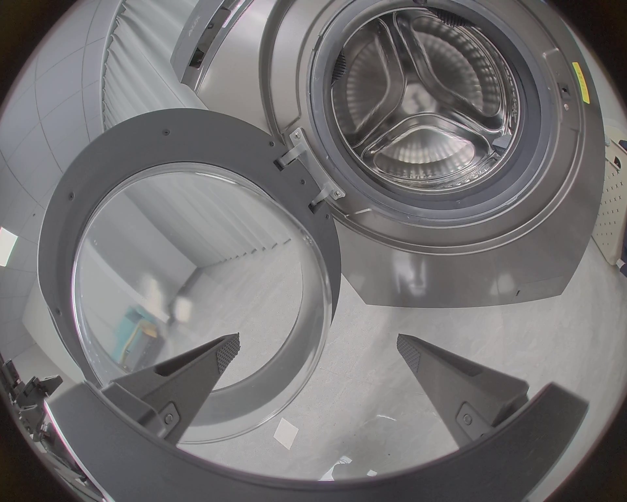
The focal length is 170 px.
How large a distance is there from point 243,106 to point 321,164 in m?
0.161

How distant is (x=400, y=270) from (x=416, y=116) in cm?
40.1

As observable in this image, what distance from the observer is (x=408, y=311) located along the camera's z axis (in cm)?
45.6

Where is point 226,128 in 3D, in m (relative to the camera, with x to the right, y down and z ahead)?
(-0.106, -0.147, 0.163)

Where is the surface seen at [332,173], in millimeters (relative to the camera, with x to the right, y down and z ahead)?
(30, -125, 258)

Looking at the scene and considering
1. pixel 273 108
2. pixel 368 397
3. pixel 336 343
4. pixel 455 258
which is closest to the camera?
pixel 273 108

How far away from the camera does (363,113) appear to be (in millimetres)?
383

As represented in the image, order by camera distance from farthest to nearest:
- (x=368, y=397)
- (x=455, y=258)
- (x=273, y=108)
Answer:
(x=368, y=397) → (x=455, y=258) → (x=273, y=108)

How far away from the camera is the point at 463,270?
10.49 inches

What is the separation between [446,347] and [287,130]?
1.889ft

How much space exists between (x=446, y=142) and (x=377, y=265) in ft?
1.267

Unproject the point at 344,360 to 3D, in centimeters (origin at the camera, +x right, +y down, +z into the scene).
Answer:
(9.3, 34.0, 46.8)

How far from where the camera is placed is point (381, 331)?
1.528 ft

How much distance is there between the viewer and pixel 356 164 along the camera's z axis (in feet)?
0.893

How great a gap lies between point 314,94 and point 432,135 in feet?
1.225

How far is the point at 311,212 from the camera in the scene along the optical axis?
9.54 inches

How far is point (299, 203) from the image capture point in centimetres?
22.6

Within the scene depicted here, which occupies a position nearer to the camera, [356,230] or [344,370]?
[356,230]

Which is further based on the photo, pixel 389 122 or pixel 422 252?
pixel 389 122

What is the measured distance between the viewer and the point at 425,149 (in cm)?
36.9

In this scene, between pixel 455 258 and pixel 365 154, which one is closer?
pixel 455 258

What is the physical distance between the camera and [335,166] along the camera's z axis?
243mm

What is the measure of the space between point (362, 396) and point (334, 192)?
50.3 centimetres
